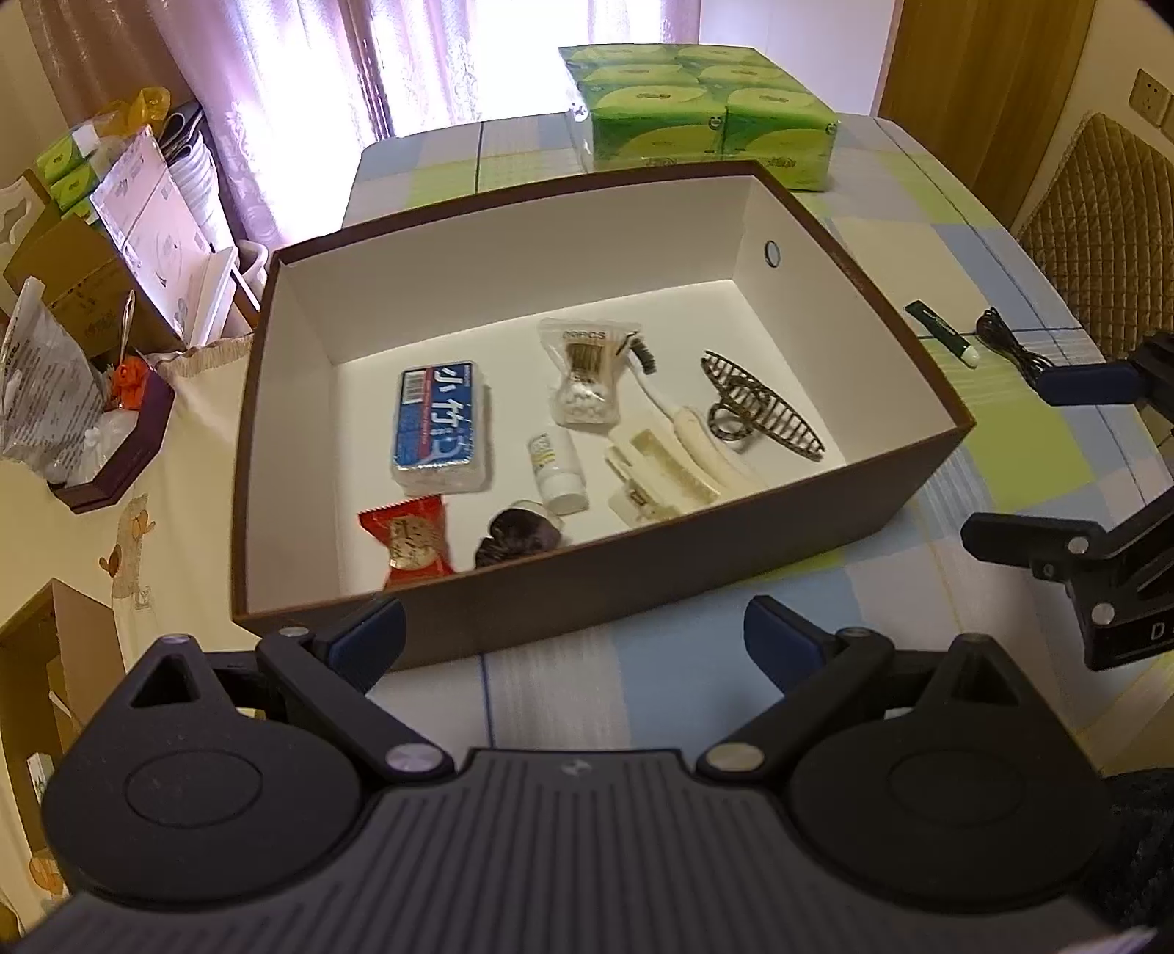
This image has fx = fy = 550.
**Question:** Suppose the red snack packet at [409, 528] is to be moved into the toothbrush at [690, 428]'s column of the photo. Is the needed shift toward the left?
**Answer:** no

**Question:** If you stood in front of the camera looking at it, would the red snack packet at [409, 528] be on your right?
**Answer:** yes

